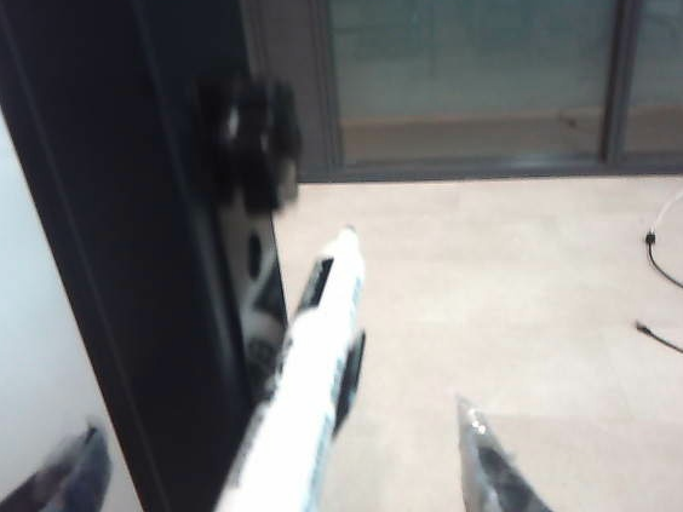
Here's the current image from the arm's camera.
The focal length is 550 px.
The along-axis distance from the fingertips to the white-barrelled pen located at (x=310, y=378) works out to 1.1 centimeters.
